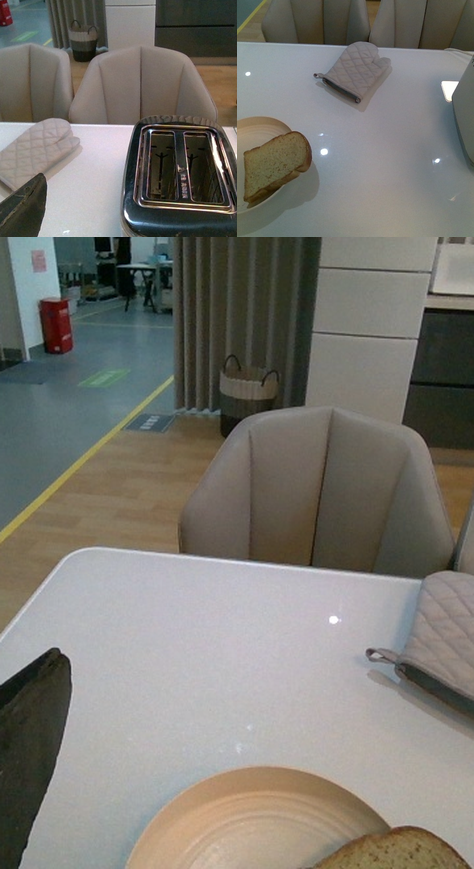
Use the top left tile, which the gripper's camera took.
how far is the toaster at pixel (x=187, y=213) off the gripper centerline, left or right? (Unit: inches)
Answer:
Right: 2.2 inches
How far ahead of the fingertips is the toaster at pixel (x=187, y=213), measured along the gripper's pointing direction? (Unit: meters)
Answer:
Around 0.112 meters
